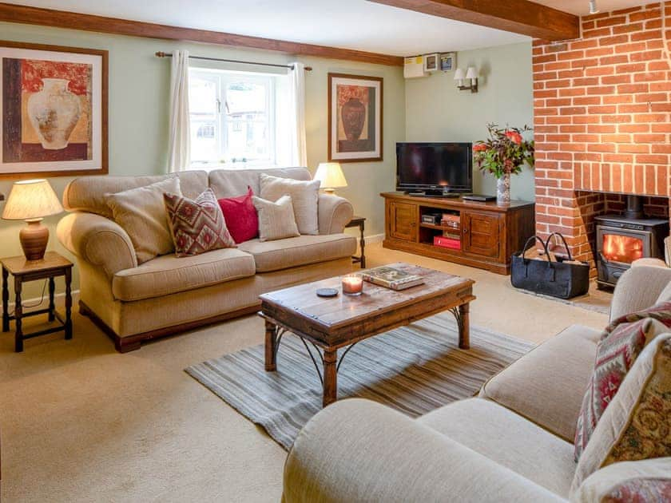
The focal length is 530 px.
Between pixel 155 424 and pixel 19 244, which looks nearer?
pixel 155 424

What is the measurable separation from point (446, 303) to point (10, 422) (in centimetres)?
223

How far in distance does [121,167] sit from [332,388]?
9.67 ft

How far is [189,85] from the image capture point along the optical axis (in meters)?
4.83

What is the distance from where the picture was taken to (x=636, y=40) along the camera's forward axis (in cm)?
396

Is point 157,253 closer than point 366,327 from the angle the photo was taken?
No

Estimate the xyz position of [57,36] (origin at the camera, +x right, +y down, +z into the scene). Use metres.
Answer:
(-2.06, -1.60, 3.96)

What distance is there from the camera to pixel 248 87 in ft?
17.3

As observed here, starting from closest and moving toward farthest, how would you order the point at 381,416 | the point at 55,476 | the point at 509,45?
the point at 381,416 → the point at 55,476 → the point at 509,45

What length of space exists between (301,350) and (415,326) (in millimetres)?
844

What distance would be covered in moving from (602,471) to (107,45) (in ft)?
14.7

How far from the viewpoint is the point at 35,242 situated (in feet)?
11.2

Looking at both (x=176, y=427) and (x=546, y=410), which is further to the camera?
(x=176, y=427)

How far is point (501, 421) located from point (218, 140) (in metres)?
4.20

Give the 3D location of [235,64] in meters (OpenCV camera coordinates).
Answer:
(-0.93, -1.73, 4.93)

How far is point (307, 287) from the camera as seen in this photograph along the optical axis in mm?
3004

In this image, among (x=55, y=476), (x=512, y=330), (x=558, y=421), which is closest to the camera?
(x=558, y=421)

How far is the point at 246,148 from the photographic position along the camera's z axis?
5.33m

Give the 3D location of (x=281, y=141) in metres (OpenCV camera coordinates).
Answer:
(-0.56, -1.13, 5.51)

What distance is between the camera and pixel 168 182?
3992 mm

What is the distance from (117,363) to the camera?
309cm

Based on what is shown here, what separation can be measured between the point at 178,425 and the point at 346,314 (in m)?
0.91

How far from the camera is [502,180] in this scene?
16.9 feet
